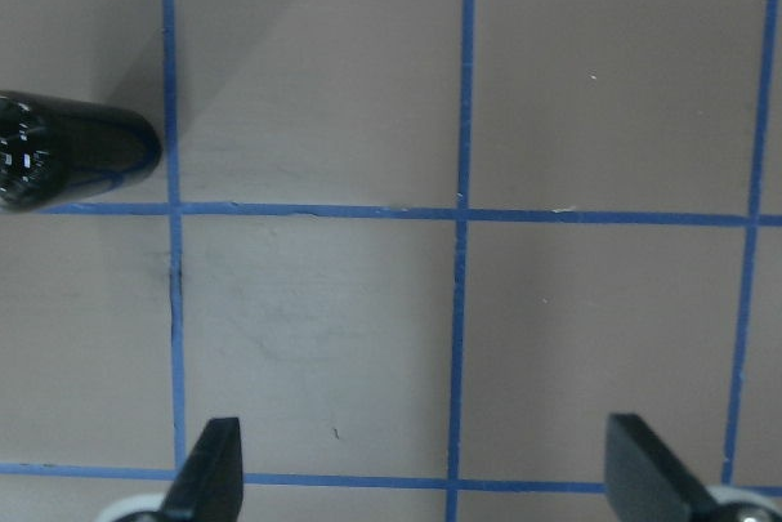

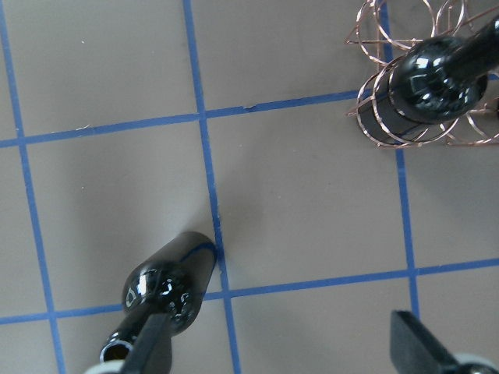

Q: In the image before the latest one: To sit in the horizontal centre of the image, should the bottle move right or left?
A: Right
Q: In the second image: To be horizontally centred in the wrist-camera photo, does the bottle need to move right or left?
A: Left
